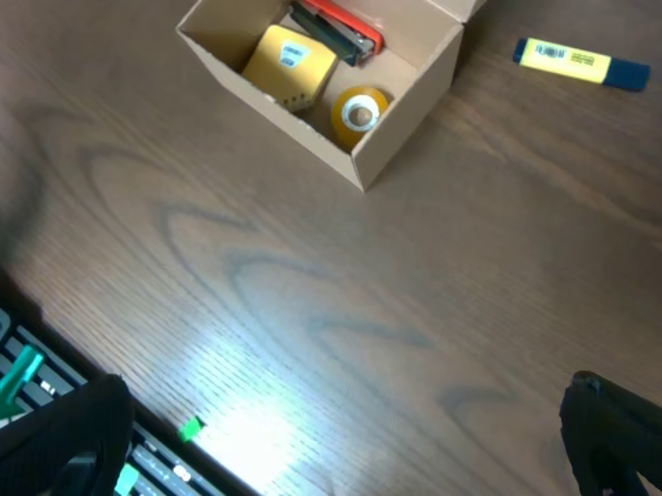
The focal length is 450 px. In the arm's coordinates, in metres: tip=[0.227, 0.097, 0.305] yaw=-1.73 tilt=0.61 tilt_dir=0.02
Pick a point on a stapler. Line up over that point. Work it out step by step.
Stapler: at (352, 39)
Where the gripper would land: (386, 345)
Offset right in the picture ≈ -0.028 m
Offset up in the picture ≈ 0.287 m
Picture right, in the arm's axes = (cos(yaw), sin(yaw)) = (cos(-1.73), sin(-1.73)) = (-0.159, -0.987)
Picture up, in the arm's axes = (-sin(yaw), cos(yaw)) = (0.987, -0.159)
Move = offset right * picture right + offset up * picture up = -0.028 * (-0.159, -0.987) + 0.287 * (0.987, -0.159) = (0.288, -0.018) m
Goal = tip + move = (0.227, 0.097) + (0.288, -0.018) = (0.515, 0.079) m
Distance to move = sqrt(0.288^2 + (-0.018)^2) = 0.289 m
Lined up already (within 0.02 m)? 0.289 >= 0.02, so no
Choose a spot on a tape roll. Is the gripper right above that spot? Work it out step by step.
Tape roll: at (362, 104)
Where the gripper would land: (386, 345)
Offset right in the picture ≈ -0.020 m
Offset up in the picture ≈ 0.225 m
Picture right, in the arm's axes = (cos(yaw), sin(yaw)) = (cos(-1.73), sin(-1.73)) = (-0.159, -0.987)
Picture up, in the arm's axes = (-sin(yaw), cos(yaw)) = (0.987, -0.159)
Move = offset right * picture right + offset up * picture up = -0.020 * (-0.159, -0.987) + 0.225 * (0.987, -0.159) = (0.225, -0.016) m
Goal = tip + move = (0.227, 0.097) + (0.225, -0.016) = (0.452, 0.081) m
Distance to move = sqrt(0.225^2 + (-0.016)^2) = 0.226 m
Lined up (within 0.02 m)? 0.226 >= 0.02, so no
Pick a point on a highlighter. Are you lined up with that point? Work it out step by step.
Highlighter: at (552, 57)
Where the gripper would land: (386, 345)
Offset right in the picture ≈ 0.156 m
Offset up in the picture ≈ 0.262 m
Picture right, in the arm's axes = (cos(yaw), sin(yaw)) = (cos(-1.73), sin(-1.73)) = (-0.159, -0.987)
Picture up, in the arm's axes = (-sin(yaw), cos(yaw)) = (0.987, -0.159)
Move = offset right * picture right + offset up * picture up = 0.156 * (-0.159, -0.987) + 0.262 * (0.987, -0.159) = (0.234, -0.196) m
Goal = tip + move = (0.227, 0.097) + (0.234, -0.196) = (0.461, -0.099) m
Distance to move = sqrt(0.234^2 + (-0.196)^2) = 0.305 m
Lined up (within 0.02 m)? 0.305 >= 0.02, so no
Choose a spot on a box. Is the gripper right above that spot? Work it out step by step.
Box: at (224, 26)
Where the gripper would land: (386, 345)
Offset right in the picture ≈ -0.141 m
Offset up in the picture ≈ 0.285 m
Picture right, in the arm's axes = (cos(yaw), sin(yaw)) = (cos(-1.73), sin(-1.73)) = (-0.159, -0.987)
Picture up, in the arm's axes = (-sin(yaw), cos(yaw)) = (0.987, -0.159)
Move = offset right * picture right + offset up * picture up = -0.141 * (-0.159, -0.987) + 0.285 * (0.987, -0.159) = (0.304, 0.094) m
Goal = tip + move = (0.227, 0.097) + (0.304, 0.094) = (0.531, 0.191) m
Distance to move = sqrt(0.304^2 + 0.094^2) = 0.318 m
Lined up (within 0.02 m)? 0.318 >= 0.02, so no
